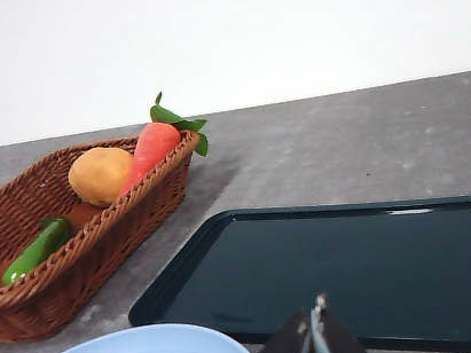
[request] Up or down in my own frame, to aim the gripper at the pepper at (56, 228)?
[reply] down
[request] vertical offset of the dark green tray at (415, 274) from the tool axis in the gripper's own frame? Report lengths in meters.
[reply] down 0.089 meters
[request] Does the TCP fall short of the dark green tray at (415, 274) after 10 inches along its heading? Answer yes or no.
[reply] no
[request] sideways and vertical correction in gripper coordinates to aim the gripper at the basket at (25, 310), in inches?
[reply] left 7.7 inches; down 4.4 inches
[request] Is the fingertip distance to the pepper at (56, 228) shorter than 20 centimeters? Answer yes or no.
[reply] no
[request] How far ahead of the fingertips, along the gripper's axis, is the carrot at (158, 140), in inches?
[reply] about 15.5 inches
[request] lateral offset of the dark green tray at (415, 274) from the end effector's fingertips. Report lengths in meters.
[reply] right 0.071 meters
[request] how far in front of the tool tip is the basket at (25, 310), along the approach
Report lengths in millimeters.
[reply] about 194 millimeters
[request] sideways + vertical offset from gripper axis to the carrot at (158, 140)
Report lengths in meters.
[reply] left 0.151 meters; down 0.038 meters
